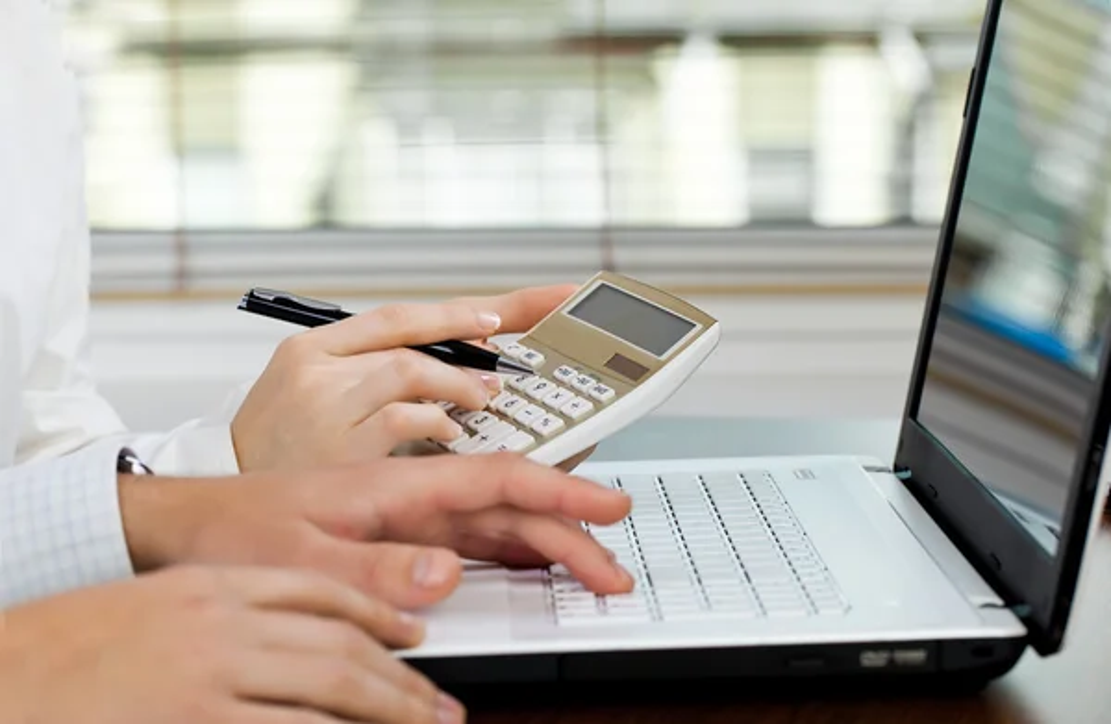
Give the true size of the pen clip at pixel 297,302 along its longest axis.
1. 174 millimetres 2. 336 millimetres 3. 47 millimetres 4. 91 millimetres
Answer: 3. 47 millimetres
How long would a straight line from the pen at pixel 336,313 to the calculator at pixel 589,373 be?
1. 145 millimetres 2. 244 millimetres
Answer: 1. 145 millimetres
